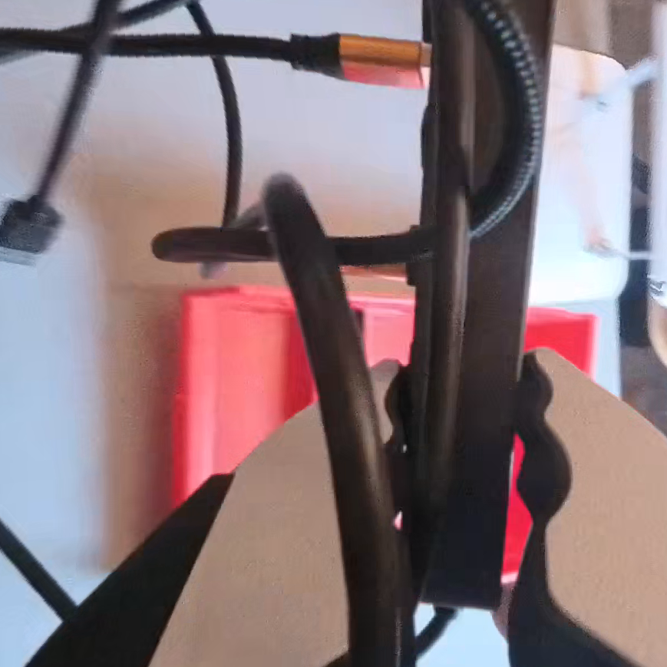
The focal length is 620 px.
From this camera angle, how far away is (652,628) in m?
0.060

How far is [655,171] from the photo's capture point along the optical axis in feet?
1.335

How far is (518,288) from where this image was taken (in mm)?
107

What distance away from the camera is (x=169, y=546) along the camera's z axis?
0.280ft

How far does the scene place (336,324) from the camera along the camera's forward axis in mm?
75

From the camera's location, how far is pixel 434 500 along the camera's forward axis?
10.8 centimetres

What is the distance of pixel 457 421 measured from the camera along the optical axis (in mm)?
115

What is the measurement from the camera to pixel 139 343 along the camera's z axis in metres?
0.442
